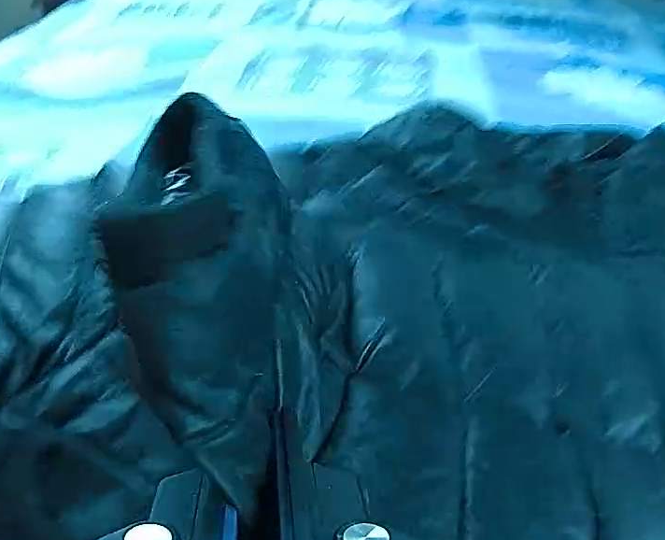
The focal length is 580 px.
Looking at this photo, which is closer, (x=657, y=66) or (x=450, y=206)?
(x=450, y=206)

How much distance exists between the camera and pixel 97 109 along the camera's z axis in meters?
0.38

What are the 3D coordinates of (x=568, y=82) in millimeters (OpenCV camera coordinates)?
(199, -155, 436)

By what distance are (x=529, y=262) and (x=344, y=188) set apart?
8.7cm

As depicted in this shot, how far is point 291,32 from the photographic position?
0.53 meters

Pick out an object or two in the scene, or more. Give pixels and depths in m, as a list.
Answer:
- jacket (631, 383): 0.180 m

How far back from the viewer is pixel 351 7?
60.6cm

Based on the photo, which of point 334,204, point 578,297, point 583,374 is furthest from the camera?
point 334,204

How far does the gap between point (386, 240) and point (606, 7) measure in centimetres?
70.8

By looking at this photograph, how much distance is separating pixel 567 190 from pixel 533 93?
180 mm

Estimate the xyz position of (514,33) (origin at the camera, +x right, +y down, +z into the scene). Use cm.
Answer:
(19.4, -24.4, 54.5)

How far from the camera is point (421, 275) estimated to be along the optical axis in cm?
21.5

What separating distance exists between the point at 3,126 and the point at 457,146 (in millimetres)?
318

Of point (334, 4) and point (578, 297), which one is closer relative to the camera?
point (578, 297)

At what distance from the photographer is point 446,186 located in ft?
0.86

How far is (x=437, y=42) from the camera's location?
0.51 metres

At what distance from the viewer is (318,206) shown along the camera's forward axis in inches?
9.63

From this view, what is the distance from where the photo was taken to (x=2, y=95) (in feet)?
1.39
